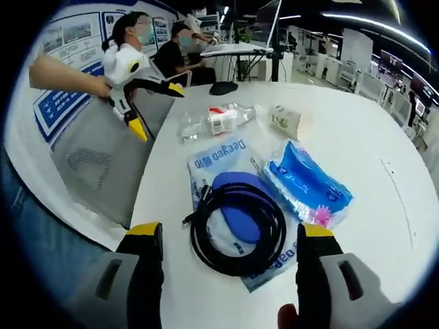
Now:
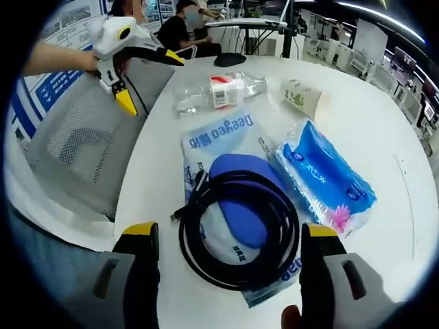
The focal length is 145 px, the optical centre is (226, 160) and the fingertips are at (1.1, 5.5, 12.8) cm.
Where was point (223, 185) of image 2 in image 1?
[224, 195]
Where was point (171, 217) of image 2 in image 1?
[183, 222]
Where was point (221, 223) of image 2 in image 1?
[223, 224]
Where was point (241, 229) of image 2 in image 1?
[240, 229]
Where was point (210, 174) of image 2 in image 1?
[213, 187]
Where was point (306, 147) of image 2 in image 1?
[288, 162]
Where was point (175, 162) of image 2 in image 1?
[183, 180]
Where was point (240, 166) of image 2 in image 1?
[236, 180]
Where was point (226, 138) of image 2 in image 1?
[224, 159]
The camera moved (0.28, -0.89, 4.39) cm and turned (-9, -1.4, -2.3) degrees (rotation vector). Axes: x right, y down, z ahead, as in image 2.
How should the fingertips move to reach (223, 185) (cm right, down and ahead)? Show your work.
Same point in image 1: (224, 195)
Lens distortion: small
Corrected for the turn = (224, 195) rotated by (9, 1.4, 2.3) degrees = (227, 172)
Parallax in y = 172 - 185 = -13 px
Pixels from centre = 172 - 160 = 12 px
Depth = (focal length * move down - pixels from centre * move ahead) / parallax = (145 * (-0.89) - 12 * 4.39) / (-13) = (-129.05 - 52.68) / (-13) = -181.73 / (-13) = 14.0 cm
Right of the camera = (x - centre x) * depth / focal length = (223 - 226) * 14.0 / 145 = -0.3 cm
Down from the camera = (y - centre y) * depth / focal length = (185 - 160) * 14.0 / 145 = 2.4 cm
Offset = (right, down, depth) - fingertips = (-0.3, 2.4, 14.0) - (1.1, 5.5, 12.8) = (-1.4, -3.1, 1.2) cm
Would the fingertips close on that exact spot? no
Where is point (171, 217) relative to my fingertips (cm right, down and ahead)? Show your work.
Same point in image 1: (183, 222)
Lens distortion: significant, but it mostly cancels in the depth
Corrected for the turn = (183, 222) rotated by (9, 1.4, 2.3) degrees = (187, 195)
Parallax in y = 195 - 217 = -22 px
Pixels from centre = 195 - 160 = 35 px
Depth = (focal length * move down - pixels from centre * move ahead) / parallax = (145 * (-0.89) - 35 * 4.39) / (-22) = (-129.05 - 153.65) / (-22) = -282.7 / (-22) = 12.8 cm
Right of the camera: about -5.4 cm
Down from the camera: about 5.7 cm
Offset = (right, down, depth) - fingertips = (-5.4, 5.7, 12.8) - (1.1, 5.5, 12.8) = (-6.5, 0.2, 0.0) cm
Would the fingertips close on that exact spot? no
